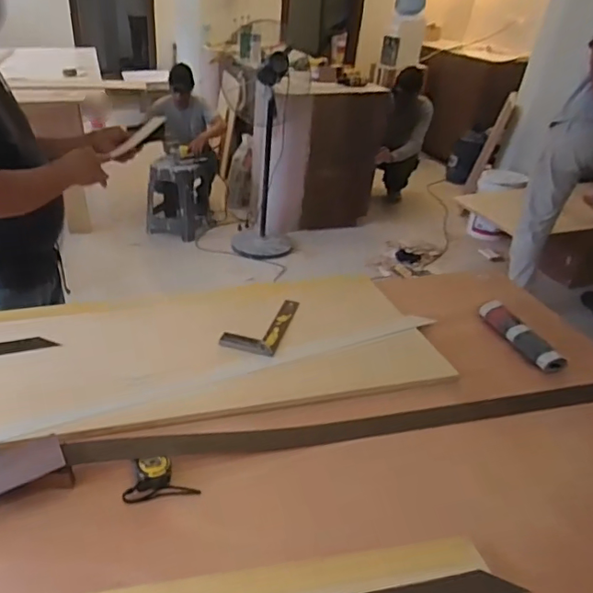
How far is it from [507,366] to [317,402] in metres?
0.469

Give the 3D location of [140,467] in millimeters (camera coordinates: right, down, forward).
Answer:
(-261, 286, 805)

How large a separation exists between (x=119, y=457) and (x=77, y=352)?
1.107 ft

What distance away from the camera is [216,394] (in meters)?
1.076

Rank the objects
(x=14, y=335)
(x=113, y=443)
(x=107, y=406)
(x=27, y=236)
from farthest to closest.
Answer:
1. (x=27, y=236)
2. (x=14, y=335)
3. (x=107, y=406)
4. (x=113, y=443)

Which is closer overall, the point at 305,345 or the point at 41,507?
the point at 41,507

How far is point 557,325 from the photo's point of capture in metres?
1.363

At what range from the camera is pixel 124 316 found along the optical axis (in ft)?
4.034

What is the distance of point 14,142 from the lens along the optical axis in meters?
1.254

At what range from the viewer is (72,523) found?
71.8 centimetres

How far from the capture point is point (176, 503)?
80.2 centimetres

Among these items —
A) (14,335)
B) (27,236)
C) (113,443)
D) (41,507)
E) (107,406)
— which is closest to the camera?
(41,507)

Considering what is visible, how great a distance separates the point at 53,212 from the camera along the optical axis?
4.735ft

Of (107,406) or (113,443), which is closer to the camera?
(113,443)

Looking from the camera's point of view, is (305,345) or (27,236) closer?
(305,345)

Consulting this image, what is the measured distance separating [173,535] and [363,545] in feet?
0.997

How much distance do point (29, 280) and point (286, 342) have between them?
30.84 inches

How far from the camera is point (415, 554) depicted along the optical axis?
30.61 inches

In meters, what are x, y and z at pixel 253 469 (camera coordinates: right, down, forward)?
(-0.075, 0.303, 0.868)

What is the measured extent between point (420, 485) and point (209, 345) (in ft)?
1.766

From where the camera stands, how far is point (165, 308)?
1.263 metres

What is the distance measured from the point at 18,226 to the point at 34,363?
482 millimetres

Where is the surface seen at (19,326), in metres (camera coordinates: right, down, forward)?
(-0.668, 0.069, 1.163)
